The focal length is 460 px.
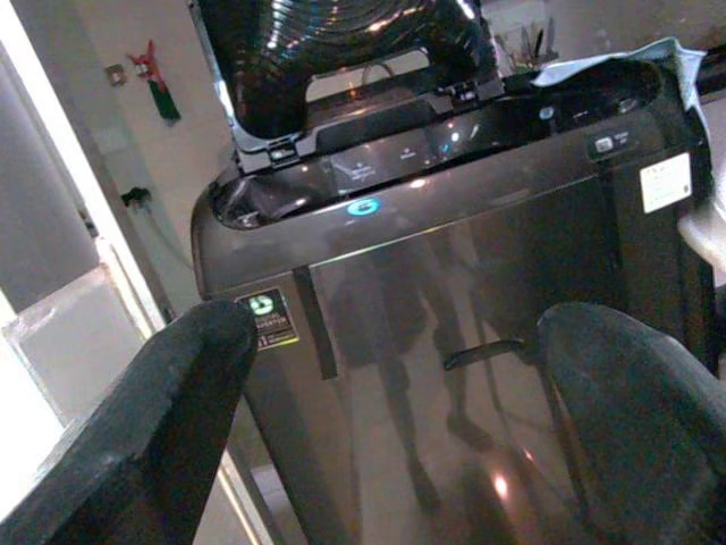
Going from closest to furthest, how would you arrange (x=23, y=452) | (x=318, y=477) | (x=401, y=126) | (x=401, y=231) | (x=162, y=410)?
(x=162, y=410) < (x=23, y=452) < (x=401, y=231) < (x=318, y=477) < (x=401, y=126)

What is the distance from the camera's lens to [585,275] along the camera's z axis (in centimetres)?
45.6

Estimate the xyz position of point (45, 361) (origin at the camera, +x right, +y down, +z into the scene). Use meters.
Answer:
(-0.189, 0.051, 0.270)

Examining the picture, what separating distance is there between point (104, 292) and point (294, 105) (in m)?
0.465

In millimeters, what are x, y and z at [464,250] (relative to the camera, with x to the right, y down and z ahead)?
(91, -23, 426)

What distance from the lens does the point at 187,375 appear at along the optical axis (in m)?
0.068

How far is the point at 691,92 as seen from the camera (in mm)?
435

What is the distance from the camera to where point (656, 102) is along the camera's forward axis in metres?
0.437

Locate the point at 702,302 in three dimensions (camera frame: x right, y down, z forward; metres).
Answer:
(0.366, 0.029, 0.494)

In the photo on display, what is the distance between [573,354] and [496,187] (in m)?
0.349

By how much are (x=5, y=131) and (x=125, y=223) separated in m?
0.103

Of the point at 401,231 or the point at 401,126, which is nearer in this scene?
the point at 401,231

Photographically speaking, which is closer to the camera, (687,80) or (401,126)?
(687,80)

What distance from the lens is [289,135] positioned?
74.3cm

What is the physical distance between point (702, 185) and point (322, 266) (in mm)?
386

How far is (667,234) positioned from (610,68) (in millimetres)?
210

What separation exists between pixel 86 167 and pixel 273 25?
16.24 inches

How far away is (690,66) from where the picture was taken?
1.417 ft

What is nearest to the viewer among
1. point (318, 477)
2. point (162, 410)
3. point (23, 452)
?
point (162, 410)

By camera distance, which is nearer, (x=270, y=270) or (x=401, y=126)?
(x=270, y=270)

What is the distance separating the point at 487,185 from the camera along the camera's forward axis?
0.416 metres

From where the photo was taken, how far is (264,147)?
29.21 inches

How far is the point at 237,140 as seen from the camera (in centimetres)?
73.2
